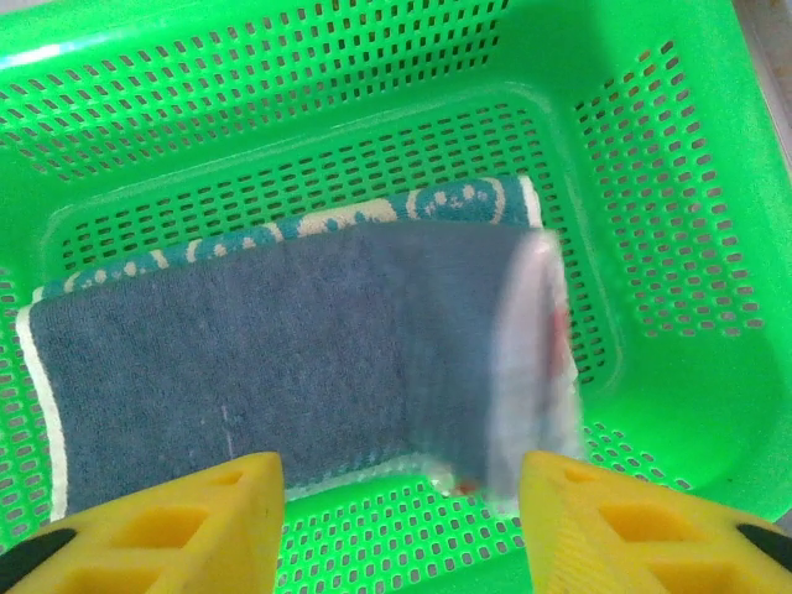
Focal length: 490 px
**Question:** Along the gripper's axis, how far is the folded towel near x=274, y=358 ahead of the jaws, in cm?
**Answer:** ~13 cm

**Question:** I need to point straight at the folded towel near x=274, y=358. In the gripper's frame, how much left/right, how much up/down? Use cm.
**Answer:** left by 6 cm and down by 6 cm

